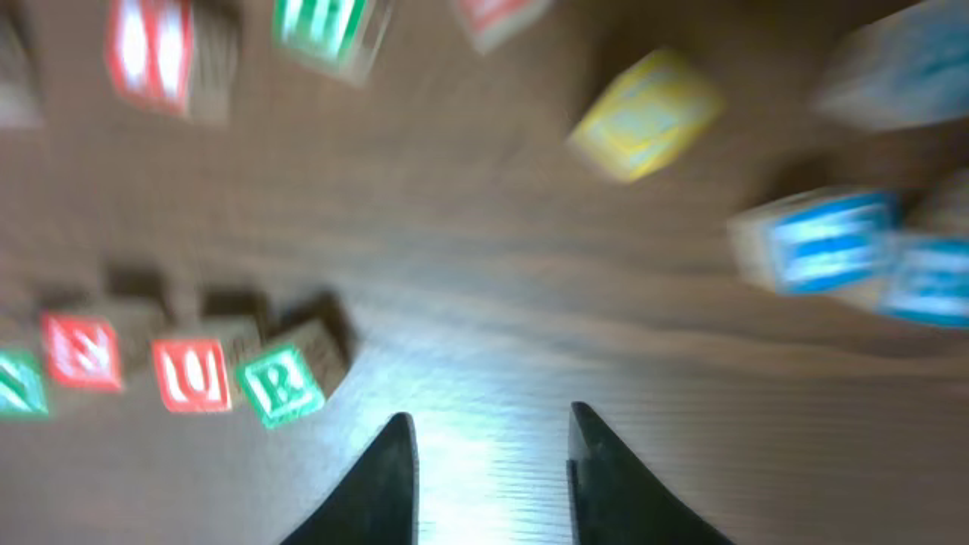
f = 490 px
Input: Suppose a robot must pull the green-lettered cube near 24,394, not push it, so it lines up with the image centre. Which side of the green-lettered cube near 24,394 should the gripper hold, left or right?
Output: Right.
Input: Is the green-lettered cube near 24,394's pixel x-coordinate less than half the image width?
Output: Yes.
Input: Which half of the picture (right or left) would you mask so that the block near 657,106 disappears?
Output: Right.
